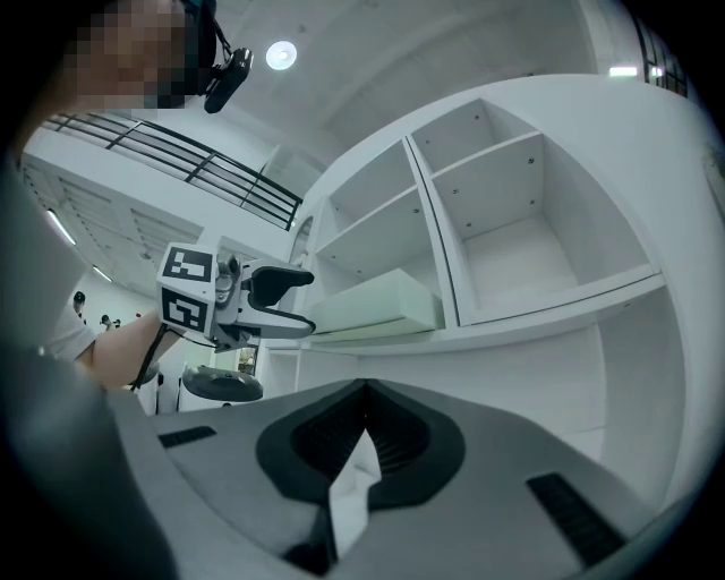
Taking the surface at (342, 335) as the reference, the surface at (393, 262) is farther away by 0.31m.
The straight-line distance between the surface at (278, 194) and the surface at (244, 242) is 1.20m.
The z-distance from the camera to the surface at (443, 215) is 0.26m.
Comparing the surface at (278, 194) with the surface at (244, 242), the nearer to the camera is the surface at (244, 242).
